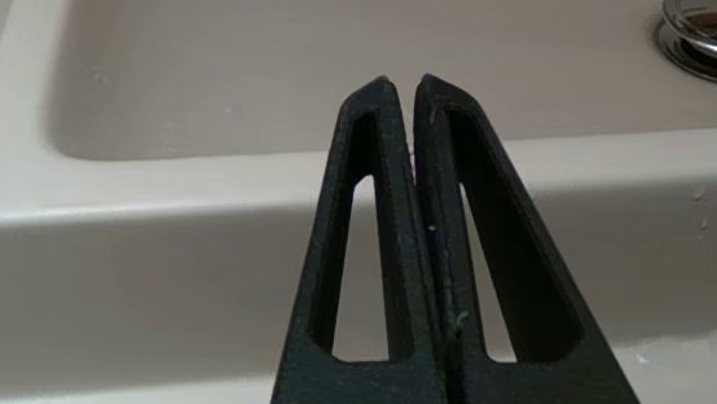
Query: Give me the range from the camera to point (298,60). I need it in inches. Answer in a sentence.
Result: The estimated depth of point (298,60) from the camera is 13.7 inches.
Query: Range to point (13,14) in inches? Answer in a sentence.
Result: Point (13,14) has a depth from the camera of 7.8 inches.
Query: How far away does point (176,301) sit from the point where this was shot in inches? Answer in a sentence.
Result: From the lens, point (176,301) is about 7.1 inches away.
